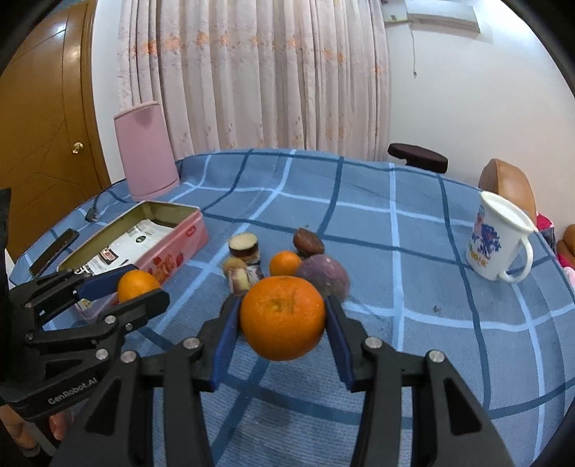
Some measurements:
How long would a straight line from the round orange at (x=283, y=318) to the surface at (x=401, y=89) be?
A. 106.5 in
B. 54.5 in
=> A
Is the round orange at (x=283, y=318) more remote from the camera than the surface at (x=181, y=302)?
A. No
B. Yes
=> A
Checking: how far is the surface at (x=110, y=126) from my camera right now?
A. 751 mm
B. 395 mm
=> A
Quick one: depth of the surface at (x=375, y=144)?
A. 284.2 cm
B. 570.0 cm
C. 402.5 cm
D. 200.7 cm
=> D
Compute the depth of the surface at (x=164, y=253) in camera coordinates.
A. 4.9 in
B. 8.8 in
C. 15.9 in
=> B
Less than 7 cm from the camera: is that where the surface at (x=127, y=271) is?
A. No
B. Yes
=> A
